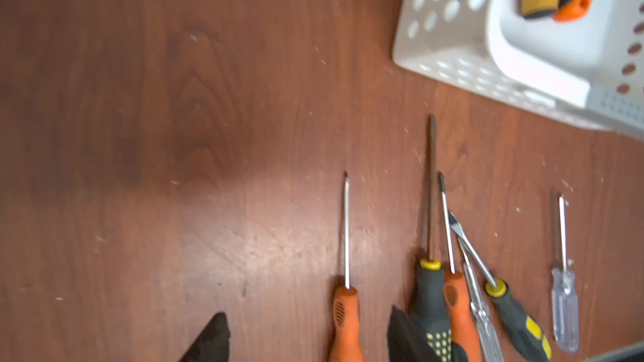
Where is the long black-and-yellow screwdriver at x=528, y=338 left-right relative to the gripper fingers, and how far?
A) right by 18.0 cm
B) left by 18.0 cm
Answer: A) right by 18.0 cm
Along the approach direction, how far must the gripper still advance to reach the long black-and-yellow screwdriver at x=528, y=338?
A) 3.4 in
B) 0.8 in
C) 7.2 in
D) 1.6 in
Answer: A) 3.4 in
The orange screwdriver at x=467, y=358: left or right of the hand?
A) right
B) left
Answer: A) right
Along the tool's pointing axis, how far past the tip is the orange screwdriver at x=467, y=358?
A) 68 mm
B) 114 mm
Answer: A) 68 mm
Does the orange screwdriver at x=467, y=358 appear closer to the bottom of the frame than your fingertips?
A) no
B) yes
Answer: B) yes
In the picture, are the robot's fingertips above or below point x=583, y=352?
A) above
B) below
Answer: A) above
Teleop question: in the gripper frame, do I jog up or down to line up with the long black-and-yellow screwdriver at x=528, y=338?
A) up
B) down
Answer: B) down
